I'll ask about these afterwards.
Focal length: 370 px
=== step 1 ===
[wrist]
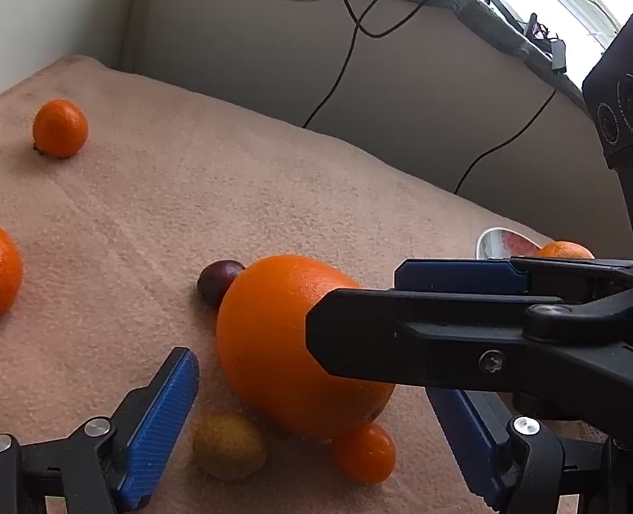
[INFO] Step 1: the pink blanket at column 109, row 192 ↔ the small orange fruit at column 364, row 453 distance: 182 millimetres.
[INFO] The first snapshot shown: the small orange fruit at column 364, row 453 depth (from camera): 128 millimetres.
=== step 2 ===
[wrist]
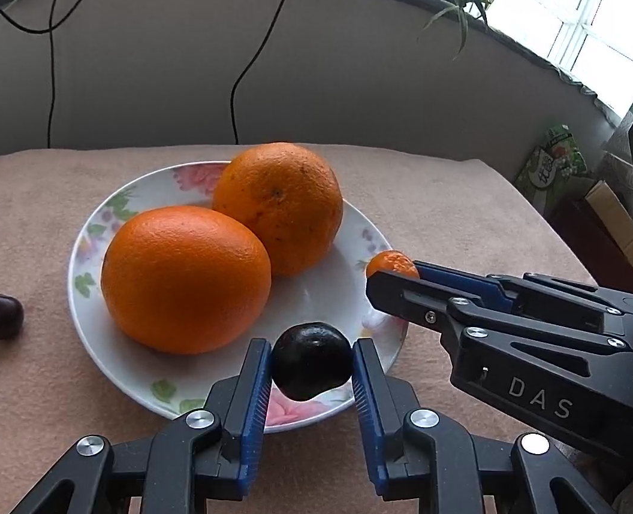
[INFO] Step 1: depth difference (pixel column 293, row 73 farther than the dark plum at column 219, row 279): 236 millimetres.
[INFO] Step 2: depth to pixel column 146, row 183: 206 millimetres.
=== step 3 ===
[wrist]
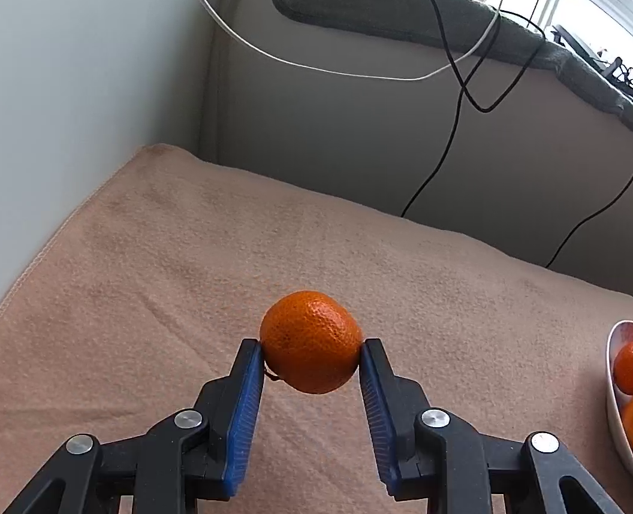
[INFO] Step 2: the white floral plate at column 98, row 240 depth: 169 millimetres.
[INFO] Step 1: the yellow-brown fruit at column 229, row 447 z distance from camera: 106 millimetres.
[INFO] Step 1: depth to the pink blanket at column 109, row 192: 181 millimetres.
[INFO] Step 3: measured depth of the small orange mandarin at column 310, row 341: 111 millimetres.
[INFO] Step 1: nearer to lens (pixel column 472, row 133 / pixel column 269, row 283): Pixel column 269, row 283.
